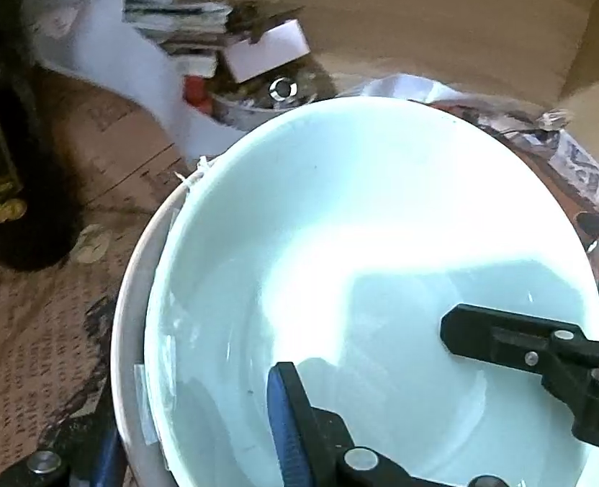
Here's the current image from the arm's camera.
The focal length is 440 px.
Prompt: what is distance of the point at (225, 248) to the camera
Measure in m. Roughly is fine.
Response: That's 0.12 metres.

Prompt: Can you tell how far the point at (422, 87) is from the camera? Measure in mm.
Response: The depth is 506 millimetres.

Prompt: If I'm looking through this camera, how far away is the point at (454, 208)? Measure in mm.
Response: 159 millimetres, roughly.

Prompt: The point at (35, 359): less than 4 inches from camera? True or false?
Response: false

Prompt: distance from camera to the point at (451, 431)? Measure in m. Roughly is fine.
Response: The camera is 0.15 metres from the point at (451, 431).

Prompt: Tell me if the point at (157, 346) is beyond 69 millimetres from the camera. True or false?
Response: true

